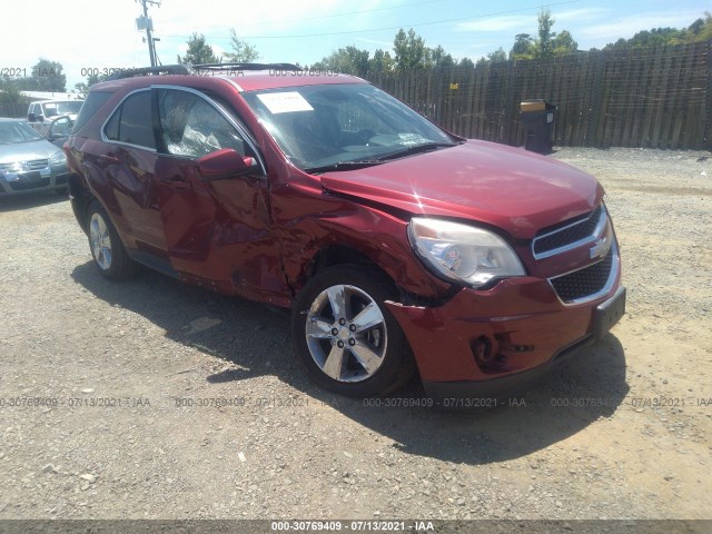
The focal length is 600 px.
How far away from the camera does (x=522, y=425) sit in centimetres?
319

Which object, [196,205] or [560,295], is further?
[196,205]

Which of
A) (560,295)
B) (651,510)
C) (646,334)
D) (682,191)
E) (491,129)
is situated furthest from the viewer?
(491,129)

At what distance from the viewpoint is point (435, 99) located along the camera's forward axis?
17016 millimetres

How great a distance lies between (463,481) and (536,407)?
799mm

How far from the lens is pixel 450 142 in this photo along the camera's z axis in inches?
178

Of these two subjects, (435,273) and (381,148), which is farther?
(381,148)

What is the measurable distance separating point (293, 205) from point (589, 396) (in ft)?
6.73

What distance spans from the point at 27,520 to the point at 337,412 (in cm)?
158

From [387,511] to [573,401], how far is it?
4.50 feet

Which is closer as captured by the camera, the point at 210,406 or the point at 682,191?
the point at 210,406

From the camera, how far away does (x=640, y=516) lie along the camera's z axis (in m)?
2.50

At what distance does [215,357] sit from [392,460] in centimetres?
171

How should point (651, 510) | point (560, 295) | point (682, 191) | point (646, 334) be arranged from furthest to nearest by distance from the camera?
point (682, 191) → point (646, 334) → point (560, 295) → point (651, 510)

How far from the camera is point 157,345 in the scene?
4.43 m

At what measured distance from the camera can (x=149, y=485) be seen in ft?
9.43

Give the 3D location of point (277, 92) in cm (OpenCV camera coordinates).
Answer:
(-56, -123, 422)

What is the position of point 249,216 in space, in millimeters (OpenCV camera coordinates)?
(-697, -332, 3910)

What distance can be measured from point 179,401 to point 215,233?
1.19m

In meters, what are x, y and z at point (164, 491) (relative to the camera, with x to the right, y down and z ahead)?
(-0.91, 1.06, 2.83)

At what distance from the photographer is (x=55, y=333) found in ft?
15.5

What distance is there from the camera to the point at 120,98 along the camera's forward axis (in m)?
5.34

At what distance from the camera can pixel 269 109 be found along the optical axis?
13.2 feet
